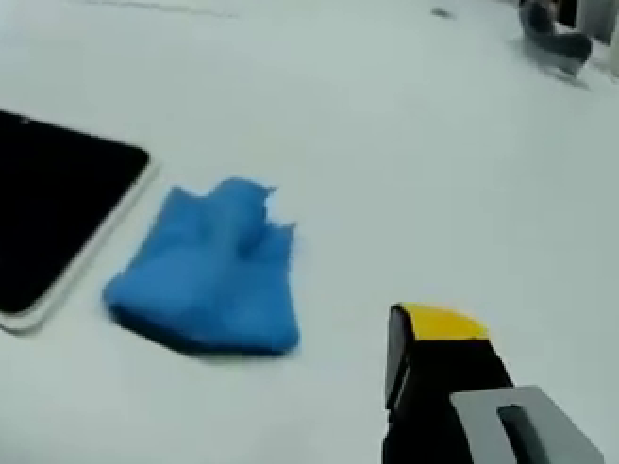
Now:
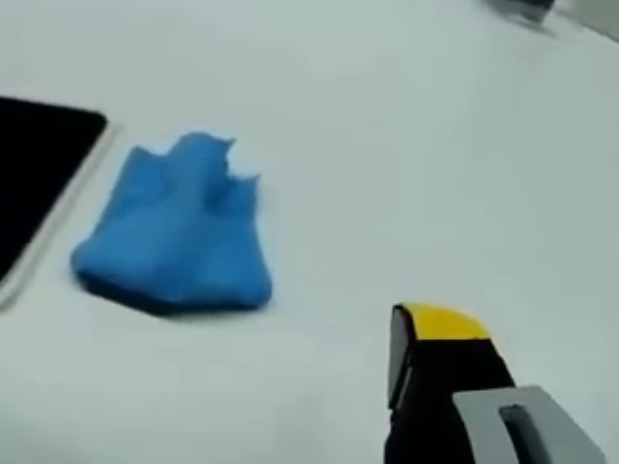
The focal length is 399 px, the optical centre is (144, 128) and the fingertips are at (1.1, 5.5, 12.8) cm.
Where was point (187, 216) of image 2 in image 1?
[222, 259]
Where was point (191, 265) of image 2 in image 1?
[223, 308]
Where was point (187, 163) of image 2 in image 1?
[226, 207]
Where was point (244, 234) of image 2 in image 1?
[276, 282]
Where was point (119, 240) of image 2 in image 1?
[153, 277]
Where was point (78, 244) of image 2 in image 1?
[112, 277]
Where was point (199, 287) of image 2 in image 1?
[228, 330]
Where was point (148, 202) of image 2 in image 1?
[184, 243]
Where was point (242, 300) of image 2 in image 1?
[269, 346]
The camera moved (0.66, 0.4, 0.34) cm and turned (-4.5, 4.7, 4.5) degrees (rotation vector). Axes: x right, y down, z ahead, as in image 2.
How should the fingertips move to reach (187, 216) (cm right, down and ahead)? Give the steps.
Same point in image 1: (222, 259)
Lens distortion: too large to triangulate
Depth ~ 19.8 cm
Right of the camera = (x - centre x) * depth / focal length = (187 - 144) * 19.8 / 399 = 2.1 cm
Down from the camera = (y - centre y) * depth / focal length = (216 - 128) * 19.8 / 399 = 4.4 cm
From the fingertips = (right, down, depth) - fingertips = (2.1, 4.4, 19.8) - (1.1, 5.5, 12.8) = (1.0, -1.1, 7.0) cm
Would the fingertips close on that exact spot? no
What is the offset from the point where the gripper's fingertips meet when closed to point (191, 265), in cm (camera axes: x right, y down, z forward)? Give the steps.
Same point in image 1: (223, 308)
Lens distortion: too large to triangulate
Depth ~ 17.6 cm
Right of the camera ~ 2.2 cm
Down from the camera ~ 6.3 cm
From the fingertips = (right, down, depth) - fingertips = (2.2, 6.3, 17.6) - (1.1, 5.5, 12.8) = (1.1, 0.8, 4.8) cm
Would the fingertips close on that exact spot? no
